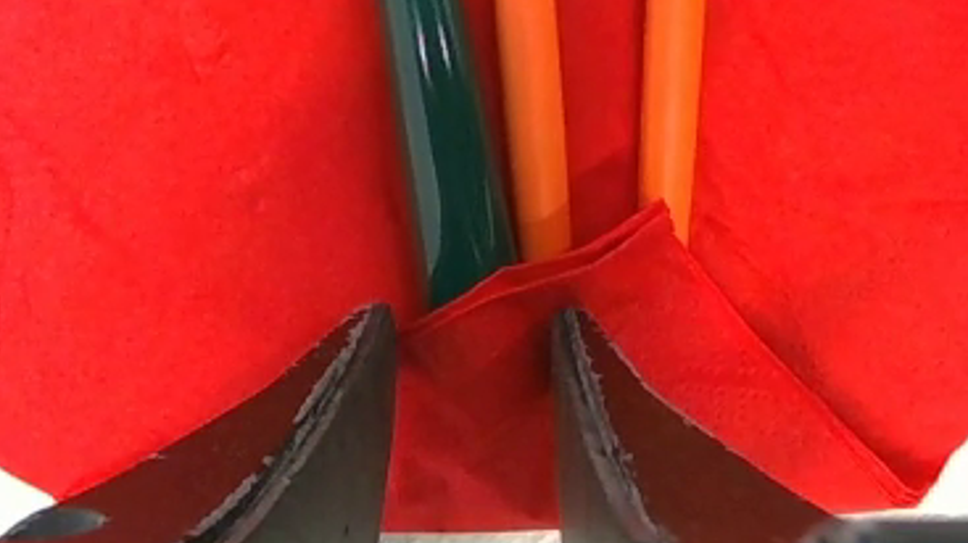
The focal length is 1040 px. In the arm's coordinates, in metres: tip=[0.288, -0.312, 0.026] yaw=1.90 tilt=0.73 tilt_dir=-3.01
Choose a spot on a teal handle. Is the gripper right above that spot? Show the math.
Teal handle: pixel (460, 212)
Spot straight below the gripper: (476, 328)
Error right in the image ≈ -0.003 m
Error up in the image ≈ 0.017 m
Image right, in the arm's axes = (cos(yaw), sin(yaw)) = (cos(1.90), sin(1.90)) = (-0.323, 0.946)
Image up, in the arm's axes = (-sin(yaw), cos(yaw)) = (-0.946, -0.323)
Move = error right × image right + error up × image up = -0.003 × (-0.323, 0.946) + 0.017 × (-0.946, -0.323) = (-0.015, -0.008) m
Goal = tip + move = (0.288, -0.312) + (-0.015, -0.008) = (0.273, -0.320) m
Distance to move = √((-0.015)² + (-0.008)²) = 0.017 m
Lined up (within 0.02 m)? 0.017 < 0.02, so yes
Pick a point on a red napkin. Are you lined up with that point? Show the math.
Red napkin: pixel (32, 98)
Spot straight below the gripper: (476, 328)
Error right in the image ≈ -0.061 m
Error up in the image ≈ 0.032 m
Image right, in the arm's axes = (cos(yaw), sin(yaw)) = (cos(1.90), sin(1.90)) = (-0.323, 0.946)
Image up, in the arm's axes = (-sin(yaw), cos(yaw)) = (-0.946, -0.323)
Move = error right × image right + error up × image up = -0.061 × (-0.323, 0.946) + 0.032 × (-0.946, -0.323) = (-0.011, -0.068) m
Goal = tip + move = (0.288, -0.312) + (-0.011, -0.068) = (0.277, -0.380) m
Distance to move = √((-0.011)² + (-0.068)²) = 0.069 m
Lined up (within 0.02 m)? 0.069 ≥ 0.02, so no
